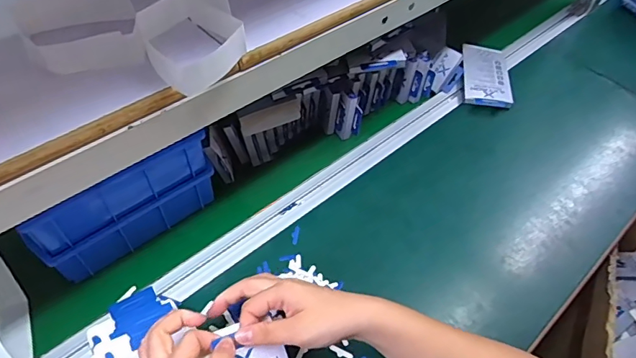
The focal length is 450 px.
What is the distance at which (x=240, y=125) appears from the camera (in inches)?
22.40

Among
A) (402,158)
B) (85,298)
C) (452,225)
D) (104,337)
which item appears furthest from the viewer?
(402,158)

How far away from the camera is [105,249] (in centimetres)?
51.4

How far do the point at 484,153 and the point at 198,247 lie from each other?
437mm

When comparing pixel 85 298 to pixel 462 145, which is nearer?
pixel 85 298

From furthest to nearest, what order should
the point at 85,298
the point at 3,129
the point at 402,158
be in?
the point at 402,158 > the point at 85,298 > the point at 3,129

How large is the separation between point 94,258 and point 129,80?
0.726 ft

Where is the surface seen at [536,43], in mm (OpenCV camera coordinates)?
(477, -294, 961)

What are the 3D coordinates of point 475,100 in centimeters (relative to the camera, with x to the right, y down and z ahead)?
(25.1, -12.4, 70.5)

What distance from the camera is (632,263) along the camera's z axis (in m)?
1.030

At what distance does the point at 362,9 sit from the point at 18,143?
1.087 ft

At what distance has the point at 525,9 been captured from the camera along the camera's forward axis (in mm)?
1002

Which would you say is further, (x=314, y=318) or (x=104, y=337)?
(x=104, y=337)

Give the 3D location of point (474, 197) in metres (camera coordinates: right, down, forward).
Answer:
(0.220, 0.025, 0.619)

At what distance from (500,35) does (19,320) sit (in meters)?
1.051

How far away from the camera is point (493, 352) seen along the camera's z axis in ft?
1.318

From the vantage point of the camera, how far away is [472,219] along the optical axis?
0.592 meters

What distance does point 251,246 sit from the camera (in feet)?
1.809

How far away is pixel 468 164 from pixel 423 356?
0.335 m

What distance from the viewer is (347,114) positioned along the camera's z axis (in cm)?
63.4

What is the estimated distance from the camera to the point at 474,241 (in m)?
0.567

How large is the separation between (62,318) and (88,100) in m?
0.274
